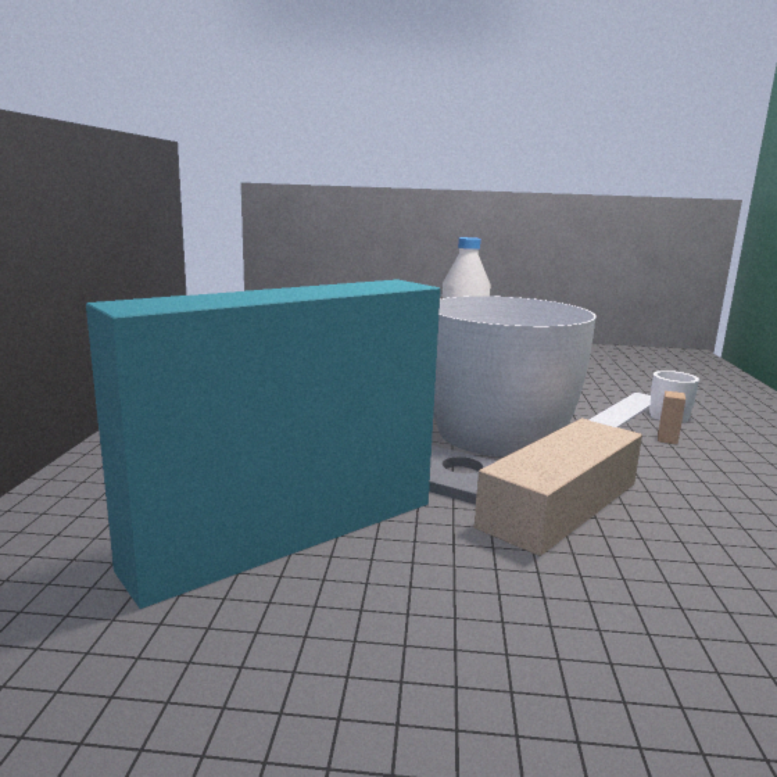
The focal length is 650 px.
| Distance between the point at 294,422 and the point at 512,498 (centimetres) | 17.6 |
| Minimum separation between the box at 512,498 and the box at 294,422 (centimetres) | 5.1 |
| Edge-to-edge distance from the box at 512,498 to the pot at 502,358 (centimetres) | 2.3 |
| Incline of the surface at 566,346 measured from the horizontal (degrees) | 89 |
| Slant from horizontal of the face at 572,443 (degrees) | 0 |
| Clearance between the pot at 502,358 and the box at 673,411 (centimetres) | 9.4 |
